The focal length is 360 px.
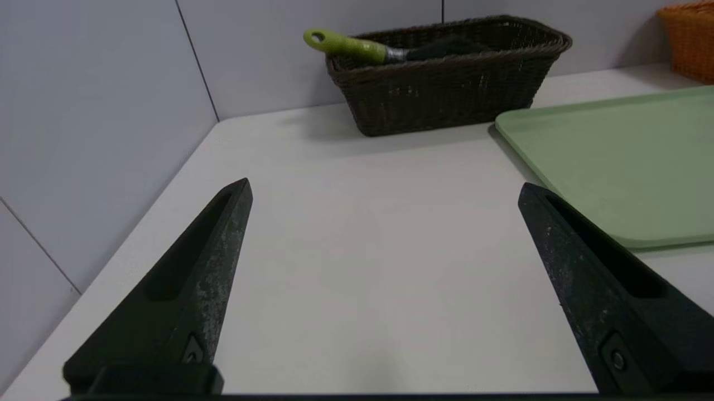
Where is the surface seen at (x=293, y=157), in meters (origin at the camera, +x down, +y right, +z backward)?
(-0.061, -0.084, -0.482)

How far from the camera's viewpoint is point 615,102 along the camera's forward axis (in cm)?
47.2

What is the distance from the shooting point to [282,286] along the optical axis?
28.6cm

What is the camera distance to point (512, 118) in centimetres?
47.4

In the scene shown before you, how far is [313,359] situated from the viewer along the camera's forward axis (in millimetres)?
229

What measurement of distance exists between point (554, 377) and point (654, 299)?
0.509ft

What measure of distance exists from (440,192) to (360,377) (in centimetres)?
20.6

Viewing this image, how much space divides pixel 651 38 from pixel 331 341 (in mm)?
708

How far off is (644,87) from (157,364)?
676mm

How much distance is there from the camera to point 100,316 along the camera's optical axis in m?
0.284

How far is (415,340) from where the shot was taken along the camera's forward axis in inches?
9.07

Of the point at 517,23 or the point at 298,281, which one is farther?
the point at 517,23

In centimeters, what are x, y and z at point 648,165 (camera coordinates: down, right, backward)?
(-3.7, 28.9, -35.2)

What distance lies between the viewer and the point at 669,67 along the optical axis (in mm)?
577

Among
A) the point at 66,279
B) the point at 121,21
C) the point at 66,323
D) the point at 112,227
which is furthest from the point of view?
the point at 121,21

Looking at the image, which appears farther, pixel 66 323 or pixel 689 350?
pixel 66 323

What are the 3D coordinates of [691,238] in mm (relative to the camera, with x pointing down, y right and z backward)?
(26, 245, -261)

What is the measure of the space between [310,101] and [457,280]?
474 mm

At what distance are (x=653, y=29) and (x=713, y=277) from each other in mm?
531

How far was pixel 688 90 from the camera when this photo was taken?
0.468m

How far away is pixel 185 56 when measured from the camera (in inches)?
21.81

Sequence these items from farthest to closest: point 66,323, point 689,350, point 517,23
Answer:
1. point 517,23
2. point 66,323
3. point 689,350

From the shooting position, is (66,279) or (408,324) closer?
(408,324)
